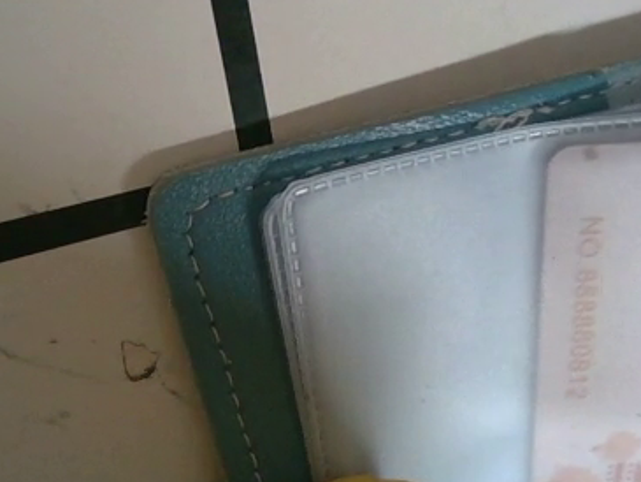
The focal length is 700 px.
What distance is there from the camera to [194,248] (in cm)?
7.5

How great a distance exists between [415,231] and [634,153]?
29 millimetres

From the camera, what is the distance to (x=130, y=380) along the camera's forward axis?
8.1 cm

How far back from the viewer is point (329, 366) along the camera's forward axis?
84 millimetres

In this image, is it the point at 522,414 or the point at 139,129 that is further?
the point at 522,414

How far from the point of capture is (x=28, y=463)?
0.258ft

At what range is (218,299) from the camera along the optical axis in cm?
7.8

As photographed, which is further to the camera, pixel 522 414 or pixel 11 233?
pixel 522 414

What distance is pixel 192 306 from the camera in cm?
7.7

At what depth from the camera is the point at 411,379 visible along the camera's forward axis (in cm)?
8.9

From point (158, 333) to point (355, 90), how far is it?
0.04 meters

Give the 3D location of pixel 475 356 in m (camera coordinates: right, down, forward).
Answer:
(0.021, 0.015, 0.091)

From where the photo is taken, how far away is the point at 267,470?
86mm

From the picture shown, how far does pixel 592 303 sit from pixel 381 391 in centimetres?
3.1

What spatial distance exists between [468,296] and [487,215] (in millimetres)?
11

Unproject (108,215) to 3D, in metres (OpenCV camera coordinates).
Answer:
(-0.022, -0.003, 0.074)

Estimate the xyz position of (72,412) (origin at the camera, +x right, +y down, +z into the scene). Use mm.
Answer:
(-28, 19, 79)

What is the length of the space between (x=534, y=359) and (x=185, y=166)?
2.12 inches

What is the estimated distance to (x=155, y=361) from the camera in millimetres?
81
